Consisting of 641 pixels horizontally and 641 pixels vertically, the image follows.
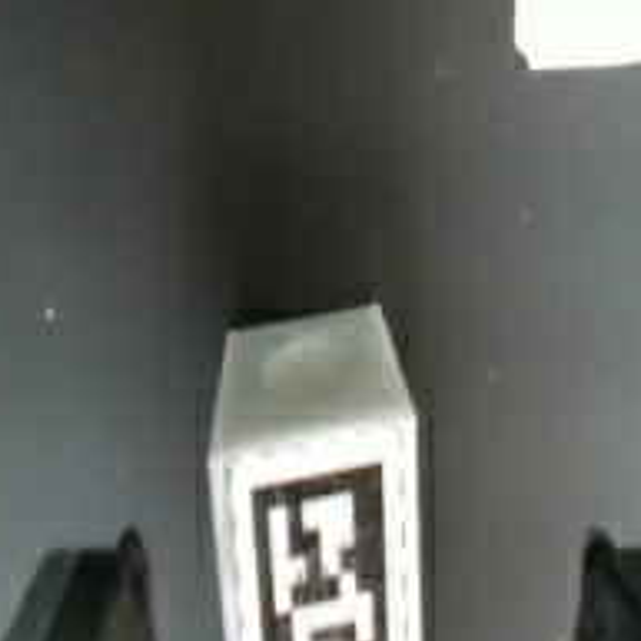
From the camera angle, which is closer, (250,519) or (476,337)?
(250,519)

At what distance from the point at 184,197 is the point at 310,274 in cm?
2.5

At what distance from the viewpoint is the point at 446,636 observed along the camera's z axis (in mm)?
120

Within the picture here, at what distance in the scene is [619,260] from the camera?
0.106 m

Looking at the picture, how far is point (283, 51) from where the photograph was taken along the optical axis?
95 mm

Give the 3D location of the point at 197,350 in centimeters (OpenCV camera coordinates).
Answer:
(-2.4, 0.3, 10.4)

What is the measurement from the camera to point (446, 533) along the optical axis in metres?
0.115

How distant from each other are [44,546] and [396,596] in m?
0.074

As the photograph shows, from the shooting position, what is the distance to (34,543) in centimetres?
10.9

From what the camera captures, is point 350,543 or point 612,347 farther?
point 612,347

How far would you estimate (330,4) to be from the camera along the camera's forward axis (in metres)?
0.094

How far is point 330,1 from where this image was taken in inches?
3.71

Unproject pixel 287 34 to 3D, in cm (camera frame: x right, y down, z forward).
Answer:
(-0.6, -2.9, 9.5)

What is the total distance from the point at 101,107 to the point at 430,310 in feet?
0.216

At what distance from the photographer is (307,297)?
104 mm

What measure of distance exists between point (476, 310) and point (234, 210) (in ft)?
0.164

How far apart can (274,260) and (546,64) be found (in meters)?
0.056

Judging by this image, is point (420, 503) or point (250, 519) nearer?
point (250, 519)

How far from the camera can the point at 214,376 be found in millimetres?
105

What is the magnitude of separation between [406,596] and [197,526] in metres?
0.049

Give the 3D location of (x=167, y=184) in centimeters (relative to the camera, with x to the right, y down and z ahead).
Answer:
(-2.8, -1.4, 9.8)
